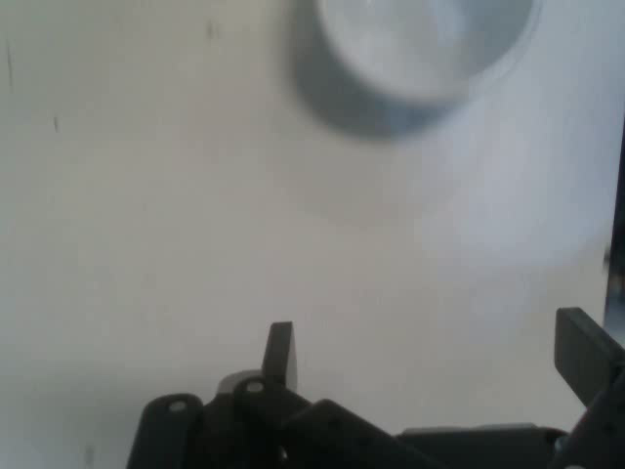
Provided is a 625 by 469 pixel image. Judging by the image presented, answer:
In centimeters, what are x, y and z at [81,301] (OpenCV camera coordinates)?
(-16.7, 4.9, 42.8)

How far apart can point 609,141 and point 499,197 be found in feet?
0.30

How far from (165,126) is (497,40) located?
246 millimetres

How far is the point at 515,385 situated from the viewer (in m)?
0.42

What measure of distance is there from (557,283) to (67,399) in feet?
1.17

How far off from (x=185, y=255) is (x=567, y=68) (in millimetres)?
313

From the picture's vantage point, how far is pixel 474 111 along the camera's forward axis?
17.22 inches

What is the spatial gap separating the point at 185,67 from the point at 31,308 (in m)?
0.21

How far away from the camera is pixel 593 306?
0.42 m

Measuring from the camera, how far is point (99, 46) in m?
0.45

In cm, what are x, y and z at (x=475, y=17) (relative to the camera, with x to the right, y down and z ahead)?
(11.6, -15.5, 42.6)

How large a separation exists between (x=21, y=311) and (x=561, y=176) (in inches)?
15.78

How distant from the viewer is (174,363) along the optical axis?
0.42 meters

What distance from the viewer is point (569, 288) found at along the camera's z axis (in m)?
0.42

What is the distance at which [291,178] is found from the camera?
0.43 meters

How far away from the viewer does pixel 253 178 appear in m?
0.43

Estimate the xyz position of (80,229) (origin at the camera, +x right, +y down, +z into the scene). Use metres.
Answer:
(-0.169, -0.003, 0.432)

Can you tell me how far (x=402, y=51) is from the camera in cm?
42.7
